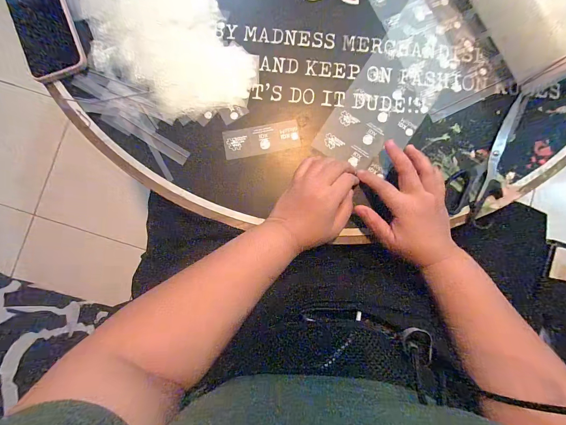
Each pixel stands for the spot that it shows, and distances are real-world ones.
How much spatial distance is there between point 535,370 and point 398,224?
0.596ft

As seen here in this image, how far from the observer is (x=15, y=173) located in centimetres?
83.5

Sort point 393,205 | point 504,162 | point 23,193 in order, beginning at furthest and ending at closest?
point 23,193, point 504,162, point 393,205

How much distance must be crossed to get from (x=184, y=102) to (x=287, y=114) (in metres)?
0.14

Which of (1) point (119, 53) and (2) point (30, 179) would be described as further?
(2) point (30, 179)

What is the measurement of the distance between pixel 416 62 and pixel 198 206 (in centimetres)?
36.0

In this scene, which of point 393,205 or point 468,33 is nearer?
point 393,205

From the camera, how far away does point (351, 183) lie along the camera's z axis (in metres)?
0.33

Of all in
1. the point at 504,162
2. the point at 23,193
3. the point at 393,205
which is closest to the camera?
the point at 393,205

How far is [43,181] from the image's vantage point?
888 mm

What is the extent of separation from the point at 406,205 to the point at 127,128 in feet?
1.23

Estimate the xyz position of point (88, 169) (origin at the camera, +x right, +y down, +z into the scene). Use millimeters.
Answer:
(-737, -163, 1025)

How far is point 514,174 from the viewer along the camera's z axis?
14.31 inches

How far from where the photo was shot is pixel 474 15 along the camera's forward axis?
0.37 metres

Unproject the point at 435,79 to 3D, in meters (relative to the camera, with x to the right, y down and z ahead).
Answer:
(0.210, -0.182, 0.372)

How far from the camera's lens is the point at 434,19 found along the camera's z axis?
37.9cm

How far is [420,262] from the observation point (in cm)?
31.7

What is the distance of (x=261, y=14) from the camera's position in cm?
37.8

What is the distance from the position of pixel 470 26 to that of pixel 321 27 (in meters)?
0.21

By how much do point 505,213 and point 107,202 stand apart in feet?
4.22

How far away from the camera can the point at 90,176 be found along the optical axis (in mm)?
1041

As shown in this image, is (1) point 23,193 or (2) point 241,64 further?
(1) point 23,193

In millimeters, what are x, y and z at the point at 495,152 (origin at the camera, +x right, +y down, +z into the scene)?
(285, -80, 362)
